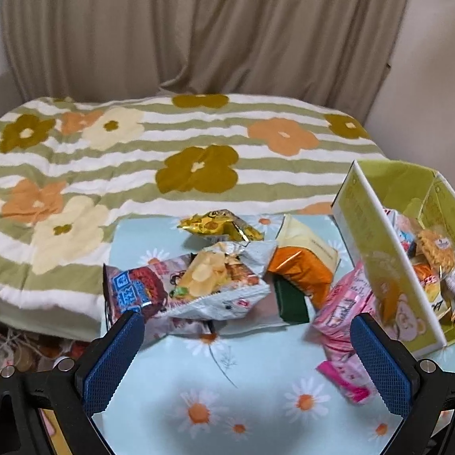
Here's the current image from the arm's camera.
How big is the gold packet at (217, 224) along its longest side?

Roughly 118mm.

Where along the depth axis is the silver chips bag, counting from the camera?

Roughly 245mm.

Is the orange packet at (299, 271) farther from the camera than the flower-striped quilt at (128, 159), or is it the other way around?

The flower-striped quilt.

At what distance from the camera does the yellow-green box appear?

Roughly 297mm.

